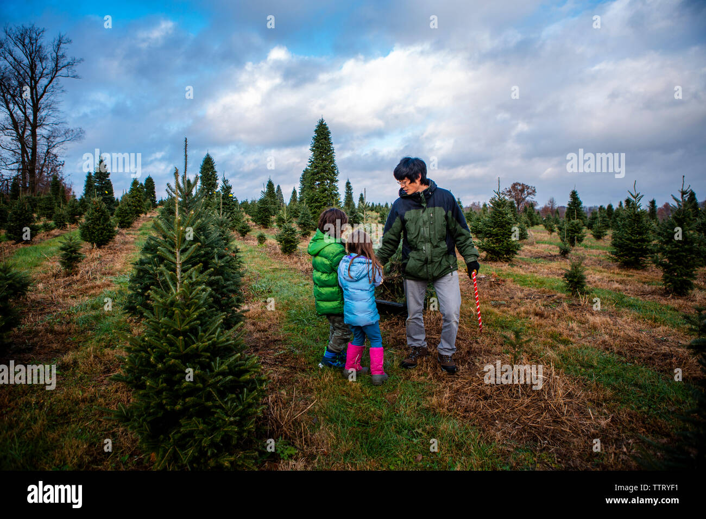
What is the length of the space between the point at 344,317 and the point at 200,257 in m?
2.11

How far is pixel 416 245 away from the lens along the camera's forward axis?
13.8 ft

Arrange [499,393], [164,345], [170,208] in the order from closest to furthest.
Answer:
[164,345], [499,393], [170,208]

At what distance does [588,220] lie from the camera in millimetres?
30422

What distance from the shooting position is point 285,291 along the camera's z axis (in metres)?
8.34

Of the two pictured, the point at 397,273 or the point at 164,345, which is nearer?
the point at 164,345

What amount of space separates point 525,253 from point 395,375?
51.0ft

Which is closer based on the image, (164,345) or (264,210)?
(164,345)

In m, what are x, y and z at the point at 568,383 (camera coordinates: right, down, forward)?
(2.78, 1.59, 3.86)

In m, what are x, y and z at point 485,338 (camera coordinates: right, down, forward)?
(2.33, 1.39, 5.27)

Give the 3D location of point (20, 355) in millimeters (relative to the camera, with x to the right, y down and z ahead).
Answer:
(-4917, 1425, 4434)

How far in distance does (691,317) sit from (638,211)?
13.4 meters

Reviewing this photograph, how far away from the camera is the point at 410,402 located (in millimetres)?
3588

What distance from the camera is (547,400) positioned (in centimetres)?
357

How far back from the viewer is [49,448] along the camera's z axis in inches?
109

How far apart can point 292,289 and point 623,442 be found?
23.8 ft

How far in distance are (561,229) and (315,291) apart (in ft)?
79.9

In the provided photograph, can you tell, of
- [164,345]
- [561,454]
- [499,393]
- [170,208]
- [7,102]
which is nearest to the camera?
[164,345]

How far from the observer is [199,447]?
236 centimetres

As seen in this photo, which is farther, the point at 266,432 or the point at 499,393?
the point at 499,393

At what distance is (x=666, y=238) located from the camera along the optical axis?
9203 millimetres

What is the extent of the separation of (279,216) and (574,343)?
69.7ft

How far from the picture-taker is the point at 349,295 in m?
3.91
